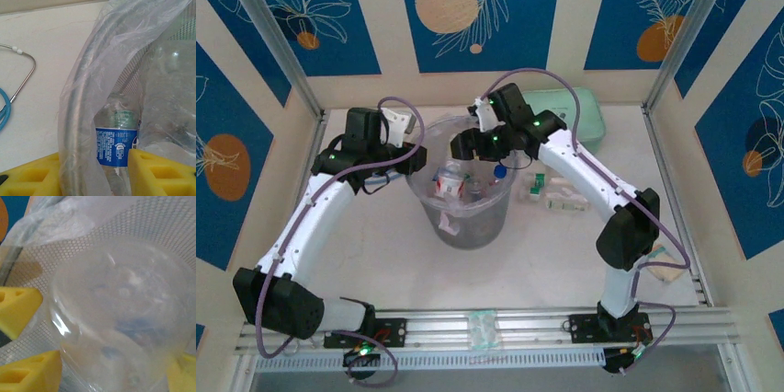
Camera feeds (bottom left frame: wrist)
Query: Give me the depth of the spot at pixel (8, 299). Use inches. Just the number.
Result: 5
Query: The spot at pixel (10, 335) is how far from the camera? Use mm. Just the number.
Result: 132
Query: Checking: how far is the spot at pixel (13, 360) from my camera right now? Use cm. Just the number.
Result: 18
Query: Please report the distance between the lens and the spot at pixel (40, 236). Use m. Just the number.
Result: 0.12
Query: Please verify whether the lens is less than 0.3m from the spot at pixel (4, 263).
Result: yep
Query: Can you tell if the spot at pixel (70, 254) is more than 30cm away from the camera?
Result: nope
